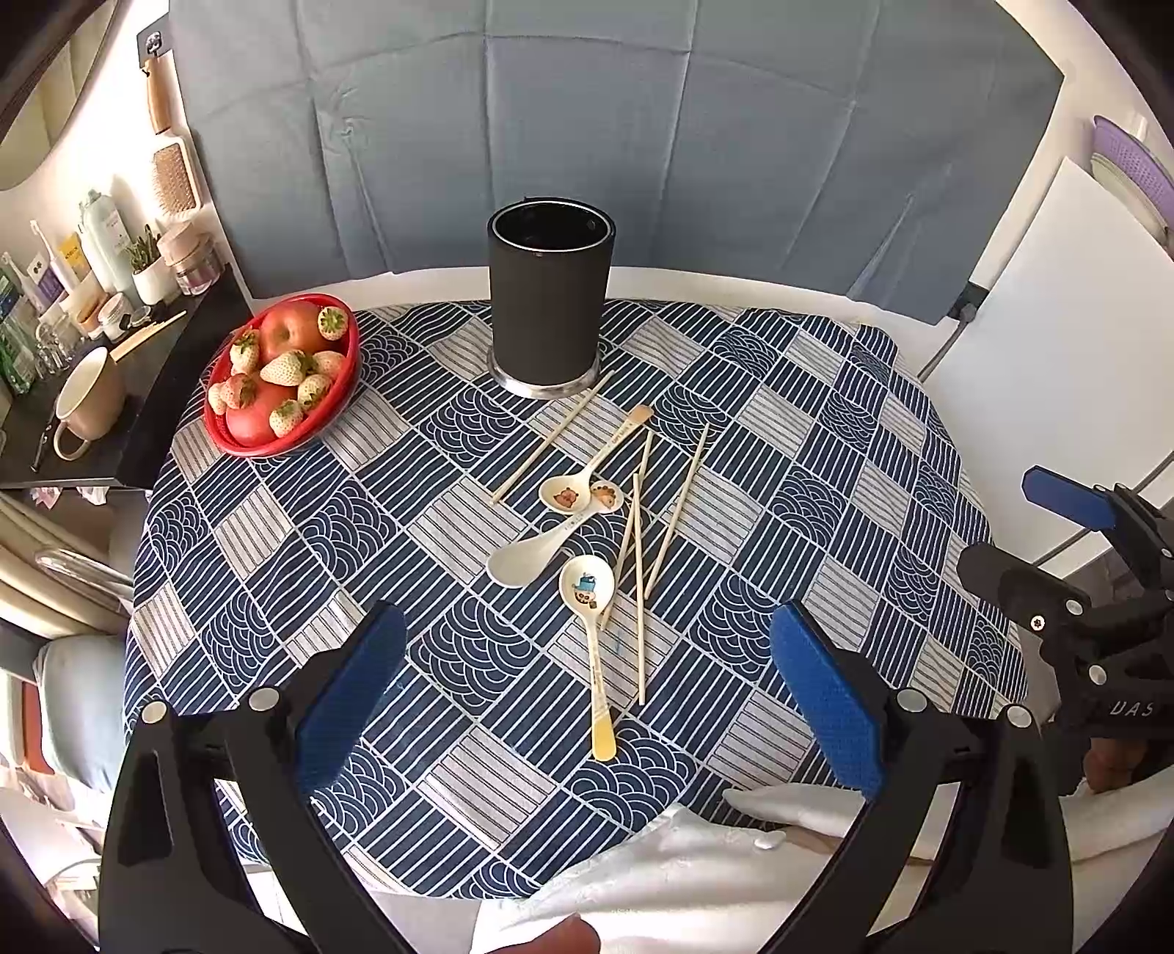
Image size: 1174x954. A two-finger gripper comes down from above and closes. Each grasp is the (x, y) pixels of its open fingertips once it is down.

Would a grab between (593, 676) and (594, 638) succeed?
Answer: No

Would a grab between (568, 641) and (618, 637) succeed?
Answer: Yes

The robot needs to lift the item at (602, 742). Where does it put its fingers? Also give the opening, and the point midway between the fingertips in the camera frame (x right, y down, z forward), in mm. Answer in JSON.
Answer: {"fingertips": [[574, 660], [613, 653]], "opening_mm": 29, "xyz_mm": [7, 131, 312]}

